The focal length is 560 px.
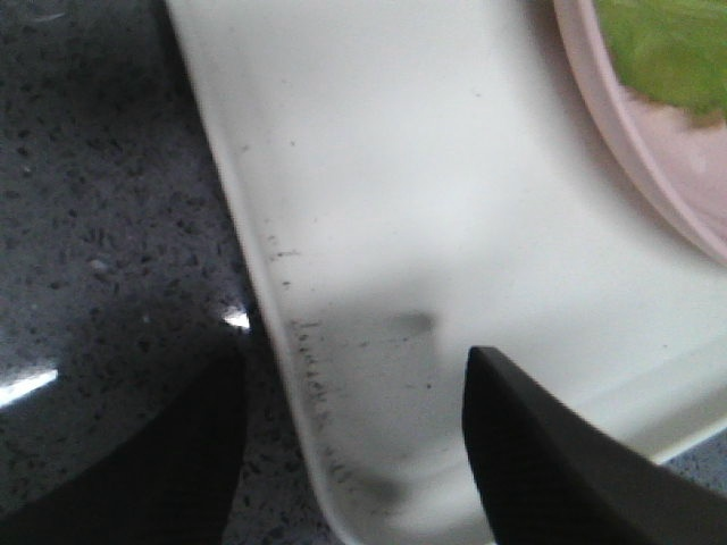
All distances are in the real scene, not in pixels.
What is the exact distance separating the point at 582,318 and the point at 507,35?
7.8cm

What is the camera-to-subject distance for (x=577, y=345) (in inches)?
6.07

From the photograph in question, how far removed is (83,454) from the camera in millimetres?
116

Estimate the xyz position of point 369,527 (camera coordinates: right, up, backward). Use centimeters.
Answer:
(0.5, -6.6, -13.1)

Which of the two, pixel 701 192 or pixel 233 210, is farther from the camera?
pixel 701 192

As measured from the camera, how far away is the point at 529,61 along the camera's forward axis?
0.473 ft

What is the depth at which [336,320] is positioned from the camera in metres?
0.131

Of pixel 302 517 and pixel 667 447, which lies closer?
pixel 302 517

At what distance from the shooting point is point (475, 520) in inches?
5.52

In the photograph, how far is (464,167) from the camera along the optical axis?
0.141 m

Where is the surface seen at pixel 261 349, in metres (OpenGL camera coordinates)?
(-0.020, -0.023, -0.126)

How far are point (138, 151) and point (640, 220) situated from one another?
5.20 inches

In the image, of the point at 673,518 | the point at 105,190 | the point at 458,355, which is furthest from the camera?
the point at 458,355

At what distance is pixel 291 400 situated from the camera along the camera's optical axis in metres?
0.125

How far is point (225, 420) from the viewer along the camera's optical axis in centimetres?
10.1

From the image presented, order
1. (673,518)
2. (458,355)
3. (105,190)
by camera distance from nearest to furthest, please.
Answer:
(673,518) < (105,190) < (458,355)

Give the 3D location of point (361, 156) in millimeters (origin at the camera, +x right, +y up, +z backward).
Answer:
(3, 21, -132)

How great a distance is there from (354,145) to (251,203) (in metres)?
0.028

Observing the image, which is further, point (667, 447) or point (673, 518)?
point (667, 447)

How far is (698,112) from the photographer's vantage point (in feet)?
0.500

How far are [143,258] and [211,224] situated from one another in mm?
16

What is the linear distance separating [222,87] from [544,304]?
9.8cm

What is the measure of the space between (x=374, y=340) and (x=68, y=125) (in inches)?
3.17
